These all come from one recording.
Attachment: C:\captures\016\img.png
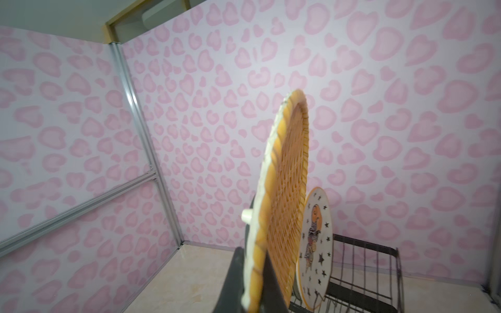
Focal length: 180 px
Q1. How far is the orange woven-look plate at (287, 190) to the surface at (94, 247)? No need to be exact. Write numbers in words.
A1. thirty-four inches

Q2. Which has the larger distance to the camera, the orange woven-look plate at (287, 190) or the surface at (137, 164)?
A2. the surface at (137, 164)

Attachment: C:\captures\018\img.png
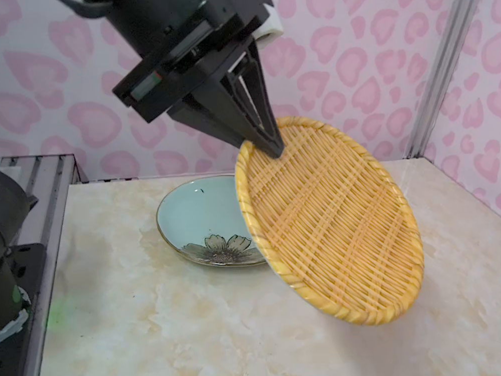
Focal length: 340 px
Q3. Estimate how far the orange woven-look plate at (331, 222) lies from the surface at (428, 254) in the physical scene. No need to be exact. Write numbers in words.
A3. eleven inches

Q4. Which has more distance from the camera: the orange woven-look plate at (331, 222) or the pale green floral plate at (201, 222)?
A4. the pale green floral plate

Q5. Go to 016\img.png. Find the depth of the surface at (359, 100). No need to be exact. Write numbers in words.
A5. twenty inches

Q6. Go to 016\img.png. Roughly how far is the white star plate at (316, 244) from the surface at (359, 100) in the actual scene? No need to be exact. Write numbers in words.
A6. sixteen inches

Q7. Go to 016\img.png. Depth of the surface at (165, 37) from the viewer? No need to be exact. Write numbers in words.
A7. twenty-seven inches

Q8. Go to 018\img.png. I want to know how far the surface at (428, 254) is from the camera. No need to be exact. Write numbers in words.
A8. eighteen inches

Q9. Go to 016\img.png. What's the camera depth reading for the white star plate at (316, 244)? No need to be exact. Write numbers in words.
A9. sixteen inches

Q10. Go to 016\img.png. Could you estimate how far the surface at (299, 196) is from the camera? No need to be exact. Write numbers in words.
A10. seven inches

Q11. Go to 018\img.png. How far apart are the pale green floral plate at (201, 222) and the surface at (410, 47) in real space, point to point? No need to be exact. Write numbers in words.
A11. twenty-two inches

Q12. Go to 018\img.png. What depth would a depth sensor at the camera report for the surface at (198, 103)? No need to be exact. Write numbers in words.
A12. nine inches

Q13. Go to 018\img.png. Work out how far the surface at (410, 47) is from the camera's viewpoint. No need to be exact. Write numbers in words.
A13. twenty-seven inches

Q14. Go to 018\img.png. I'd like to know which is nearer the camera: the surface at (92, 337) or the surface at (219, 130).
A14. the surface at (219, 130)

